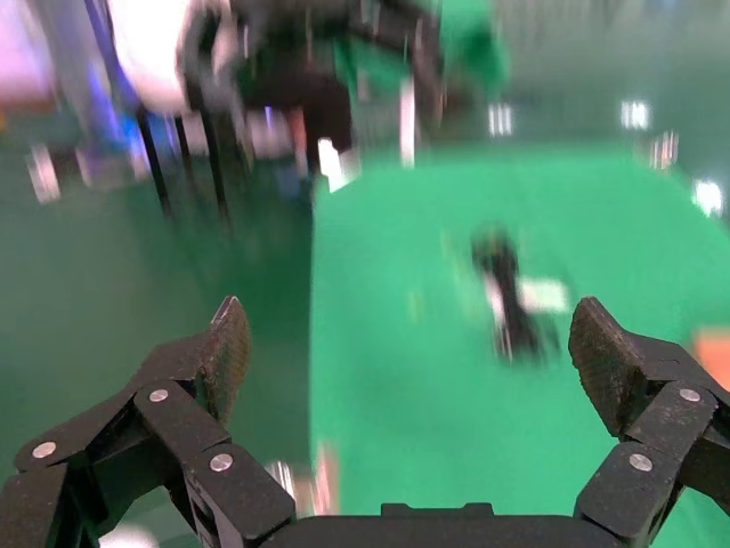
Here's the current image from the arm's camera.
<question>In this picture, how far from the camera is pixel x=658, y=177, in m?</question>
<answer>0.808 meters</answer>
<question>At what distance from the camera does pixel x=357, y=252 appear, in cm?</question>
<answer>70.0 centimeters</answer>
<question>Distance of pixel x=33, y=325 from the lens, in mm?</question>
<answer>1449 millimeters</answer>
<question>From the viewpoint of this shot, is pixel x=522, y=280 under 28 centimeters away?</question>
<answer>no</answer>
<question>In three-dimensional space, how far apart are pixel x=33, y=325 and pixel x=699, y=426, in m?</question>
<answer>1.706 meters</answer>
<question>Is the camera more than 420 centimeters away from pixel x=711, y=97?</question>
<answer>no</answer>
